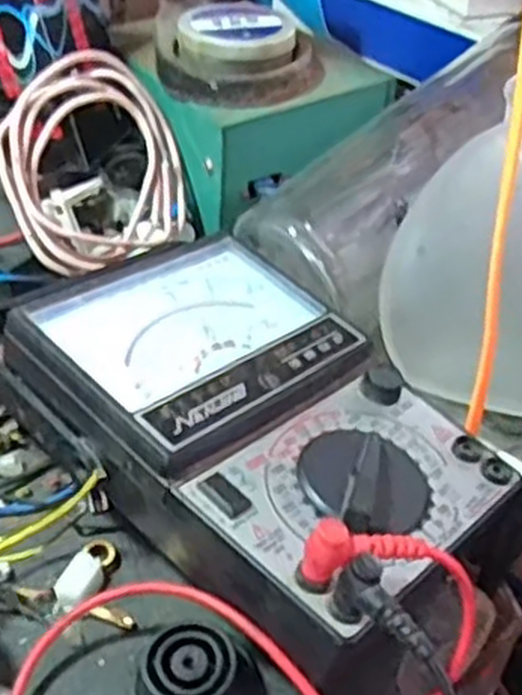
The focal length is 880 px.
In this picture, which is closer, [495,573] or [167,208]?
[495,573]

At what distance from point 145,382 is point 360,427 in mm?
79

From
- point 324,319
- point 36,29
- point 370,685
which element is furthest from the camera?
point 36,29

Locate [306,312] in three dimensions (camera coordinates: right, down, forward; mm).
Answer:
(18, -14, 356)

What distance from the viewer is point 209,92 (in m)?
0.403

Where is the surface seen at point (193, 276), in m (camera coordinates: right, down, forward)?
(-0.027, -0.029, 0.359)

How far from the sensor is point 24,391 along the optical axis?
0.318 m

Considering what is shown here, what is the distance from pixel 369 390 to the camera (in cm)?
33.2

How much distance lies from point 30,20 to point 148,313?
154 mm

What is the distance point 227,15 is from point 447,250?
0.175 metres

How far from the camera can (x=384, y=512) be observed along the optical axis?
0.286 m

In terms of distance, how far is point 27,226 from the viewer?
1.302 feet

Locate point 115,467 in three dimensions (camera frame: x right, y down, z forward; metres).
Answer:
(-0.048, 0.040, 0.296)

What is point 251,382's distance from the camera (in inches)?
12.30

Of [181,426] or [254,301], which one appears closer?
[181,426]

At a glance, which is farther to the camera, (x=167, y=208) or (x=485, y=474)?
(x=167, y=208)

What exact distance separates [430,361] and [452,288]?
0.039m

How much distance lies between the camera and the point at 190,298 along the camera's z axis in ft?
1.149

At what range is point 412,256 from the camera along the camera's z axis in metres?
0.330

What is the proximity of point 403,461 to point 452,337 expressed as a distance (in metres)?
0.056

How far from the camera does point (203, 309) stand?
0.346m

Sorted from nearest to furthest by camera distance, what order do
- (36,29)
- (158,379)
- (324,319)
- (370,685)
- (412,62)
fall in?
(370,685) → (158,379) → (324,319) → (36,29) → (412,62)

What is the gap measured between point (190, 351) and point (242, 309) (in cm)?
3.6
